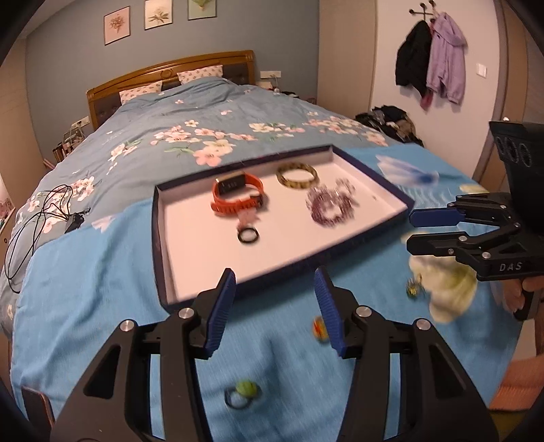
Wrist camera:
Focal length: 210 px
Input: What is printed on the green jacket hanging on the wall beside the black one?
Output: The garment hanging beside the black one is purple, not green, and no print can be made out on it.
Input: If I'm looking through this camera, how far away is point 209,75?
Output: Maybe 153.4 cm.
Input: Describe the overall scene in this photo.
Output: This is a bedroom where a bed with floral-patterned bedding fills most of the view. A dark-rimmed tray with a pale inside lies on the bed holding several small items, with a few more scattered nearby. Black gripper parts reach in from the bottom and right edges, and clothes hang on the wall at the upper right.
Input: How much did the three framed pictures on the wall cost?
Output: The photo can't show what the framed pictures cost.
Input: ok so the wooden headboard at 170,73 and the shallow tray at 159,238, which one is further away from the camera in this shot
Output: The farther one is the wooden headboard.
